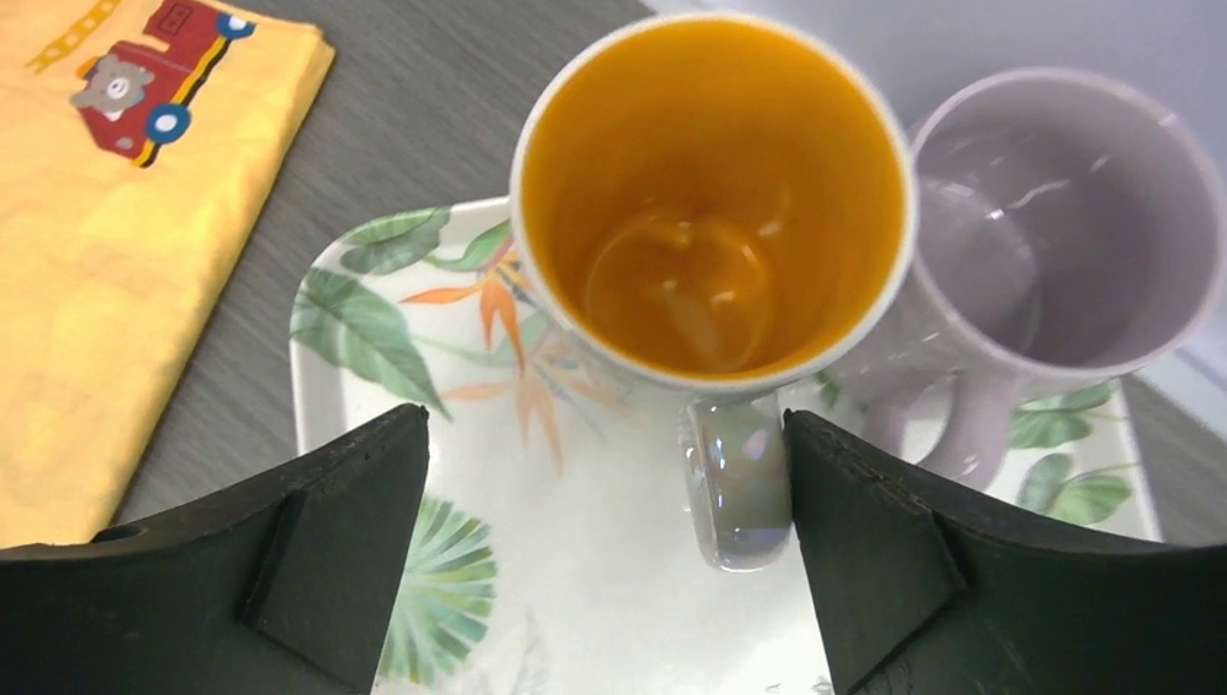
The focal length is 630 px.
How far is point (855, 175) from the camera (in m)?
0.153
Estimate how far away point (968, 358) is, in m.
0.168
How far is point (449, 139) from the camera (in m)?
0.266
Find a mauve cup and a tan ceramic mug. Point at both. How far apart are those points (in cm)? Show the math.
Mauve cup: pixel (1062, 283), depth ~ 22.7 cm
Tan ceramic mug: pixel (714, 206), depth ~ 23.0 cm
Offset in the image plane ~ 13.1 cm
Depth offset = 23.0 - 22.7 = 0.3 cm
Straight-line distance = sqrt(offset in the image plane**2 + depth offset**2) = sqrt(13.1**2 + 0.3**2) = 13.1 cm
